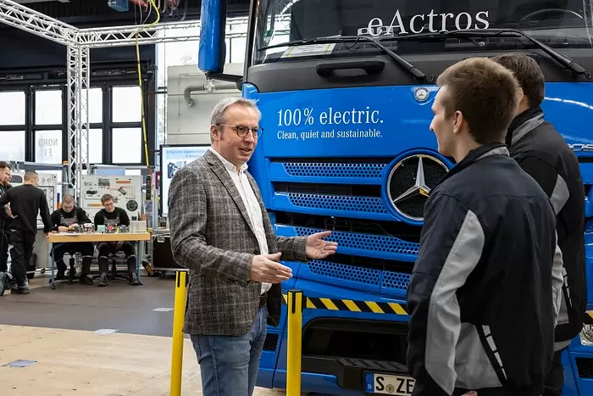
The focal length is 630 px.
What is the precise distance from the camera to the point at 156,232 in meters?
12.0

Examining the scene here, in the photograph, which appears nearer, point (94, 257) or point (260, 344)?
point (260, 344)

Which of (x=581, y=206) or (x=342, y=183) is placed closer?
(x=581, y=206)

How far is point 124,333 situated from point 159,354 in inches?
45.9

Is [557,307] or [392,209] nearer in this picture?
[557,307]

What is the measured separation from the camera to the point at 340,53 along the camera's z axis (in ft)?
10.9

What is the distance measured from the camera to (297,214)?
3484 mm

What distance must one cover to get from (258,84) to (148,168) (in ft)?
36.2

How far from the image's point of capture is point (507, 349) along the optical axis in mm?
1582

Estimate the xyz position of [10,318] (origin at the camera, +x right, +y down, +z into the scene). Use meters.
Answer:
(-3.52, 1.48, 7.79)

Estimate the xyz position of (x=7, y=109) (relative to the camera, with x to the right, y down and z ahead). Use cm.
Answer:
(-917, -279, 2008)

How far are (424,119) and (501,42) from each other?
551 millimetres

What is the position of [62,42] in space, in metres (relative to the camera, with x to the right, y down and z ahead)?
(-5.20, -3.44, 14.07)

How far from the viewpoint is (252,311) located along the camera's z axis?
101 inches

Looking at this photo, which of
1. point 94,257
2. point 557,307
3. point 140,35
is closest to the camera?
point 557,307

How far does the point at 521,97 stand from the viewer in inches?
91.3

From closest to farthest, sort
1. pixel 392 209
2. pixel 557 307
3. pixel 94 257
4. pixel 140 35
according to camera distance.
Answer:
pixel 557 307, pixel 392 209, pixel 94 257, pixel 140 35

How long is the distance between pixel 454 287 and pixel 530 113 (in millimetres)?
1077

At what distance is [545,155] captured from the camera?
2.25m

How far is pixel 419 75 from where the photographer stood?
3107 mm

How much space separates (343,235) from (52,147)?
59.5 feet

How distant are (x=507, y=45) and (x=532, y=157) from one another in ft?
3.60

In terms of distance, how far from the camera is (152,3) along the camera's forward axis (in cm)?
1173
